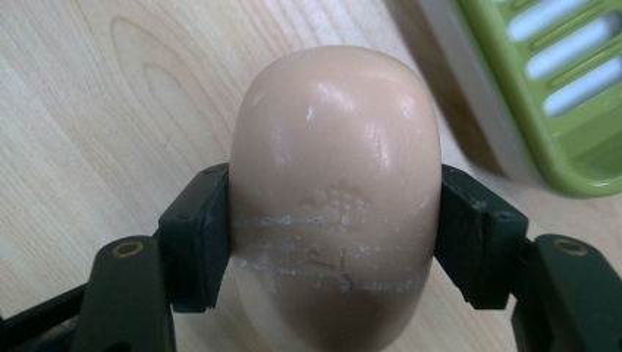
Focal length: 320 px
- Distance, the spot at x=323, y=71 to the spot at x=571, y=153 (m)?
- In the real scene, the spot at x=323, y=71 and the spot at x=571, y=153 are separated by 0.115 m, point to point.
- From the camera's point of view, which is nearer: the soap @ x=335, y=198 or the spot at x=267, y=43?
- Comparing the soap @ x=335, y=198 and the spot at x=267, y=43, the smaller distance from the camera belongs to the soap @ x=335, y=198.
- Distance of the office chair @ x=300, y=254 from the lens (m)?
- I don't see the office chair anywhere in the frame.
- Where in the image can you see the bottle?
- This image doesn't seem to have a bottle in it.
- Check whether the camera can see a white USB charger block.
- No.
